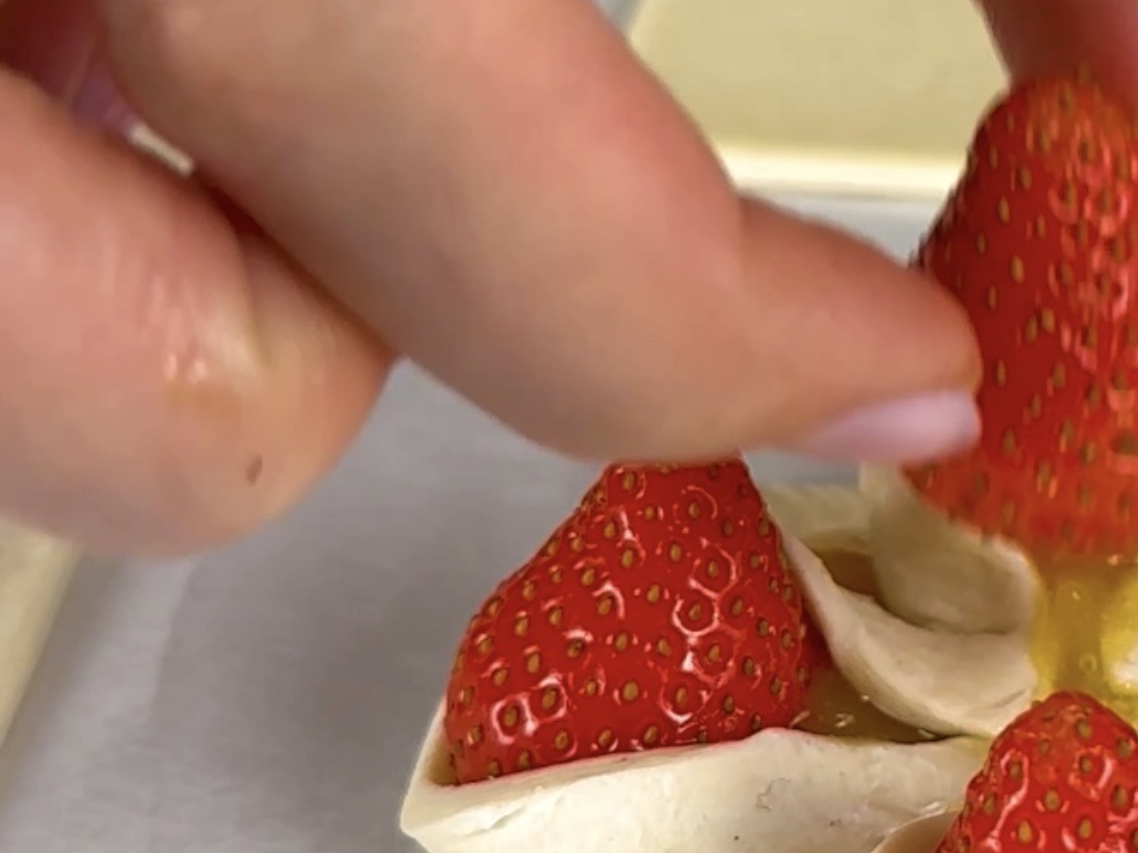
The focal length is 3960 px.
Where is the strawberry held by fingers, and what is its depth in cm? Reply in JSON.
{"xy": [1099, 335], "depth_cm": 28.3}
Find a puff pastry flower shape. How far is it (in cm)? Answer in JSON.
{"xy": [1080, 761], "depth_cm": 27.8}
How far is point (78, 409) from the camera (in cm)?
24.0
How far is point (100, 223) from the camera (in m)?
0.239
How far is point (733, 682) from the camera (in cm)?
30.9
